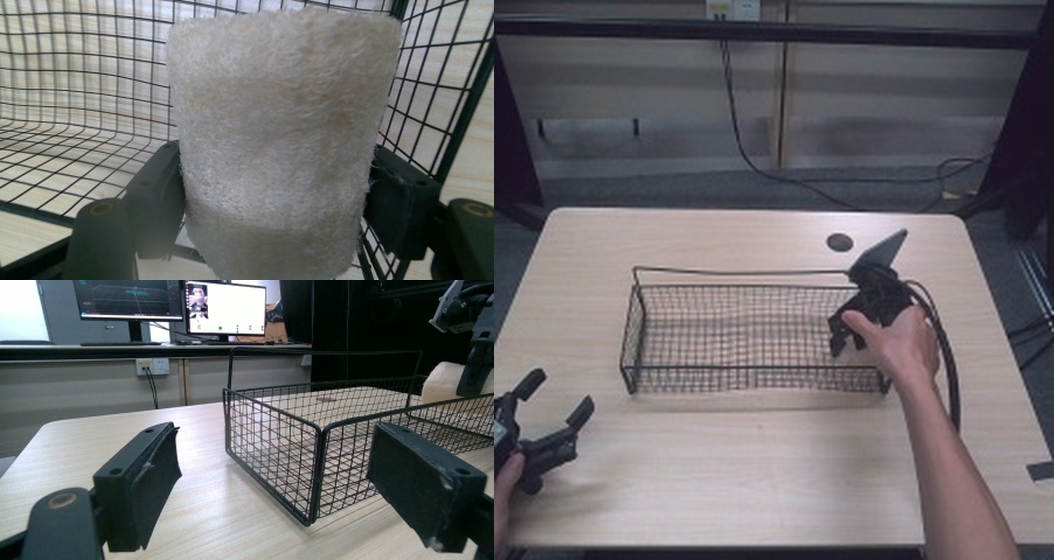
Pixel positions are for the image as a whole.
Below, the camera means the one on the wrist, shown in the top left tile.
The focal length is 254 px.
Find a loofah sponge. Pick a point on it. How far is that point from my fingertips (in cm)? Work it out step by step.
Where the fingertips would meet: at (266, 159), depth ≈ 11.2 cm
Loofah sponge: at (280, 145), depth ≈ 5.9 cm
Forward = object depth − fingertip depth = 5.9 − 11.2 = -5.3 cm
Right of the fingertips ≈ -0.1 cm
Down from the fingertips ≈ -0.7 cm
Straight-line distance = √(forward² + right² + down²) = √((-5.3)² + (-0.1)² + (-0.7)²) = 5.3 cm
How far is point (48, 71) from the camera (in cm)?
18.2
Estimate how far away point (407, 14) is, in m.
0.129
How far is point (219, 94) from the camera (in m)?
0.057
